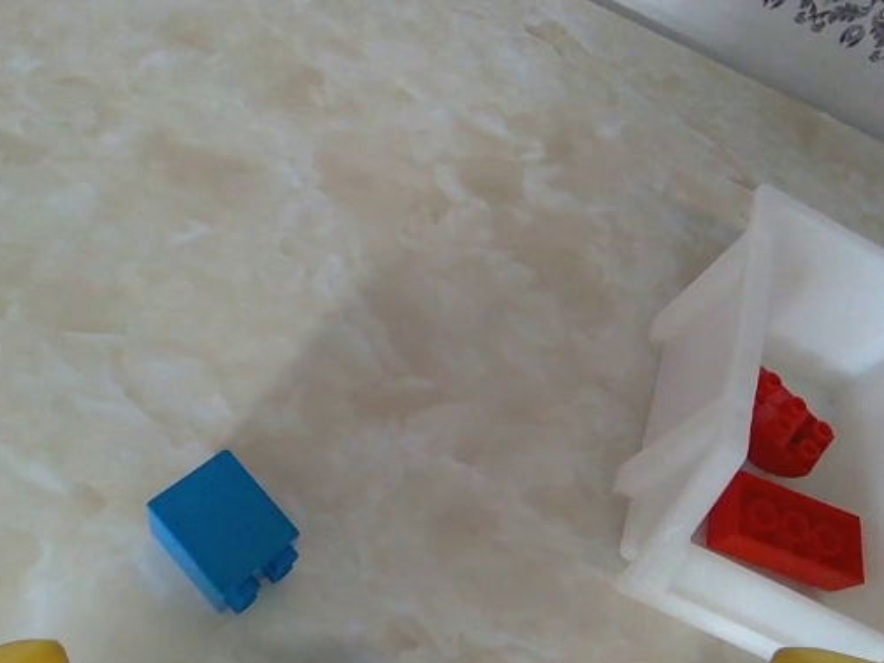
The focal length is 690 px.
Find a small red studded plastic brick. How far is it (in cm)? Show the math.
Location: (768, 526)
Edges: (777, 571), (807, 496)
Apparent size = √((807 - 777)² + (571 - 496)²) = 81 px
Actual size ≈ 3.6 cm
Depth = focal length · actual size / apparent size = 690 · 3.6 / 81 = 30.7 cm
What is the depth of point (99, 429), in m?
0.254
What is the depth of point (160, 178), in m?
0.309
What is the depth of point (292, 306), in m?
0.300
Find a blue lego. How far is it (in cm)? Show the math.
Location: (215, 519)
Edges: (182, 481), (263, 577)
Apparent size = √((263 - 182)² + (577 - 481)²) = 126 px
Actual size ≈ 4.1 cm
Depth = focal length · actual size / apparent size = 690 · 4.1 / 126 = 22.5 cm
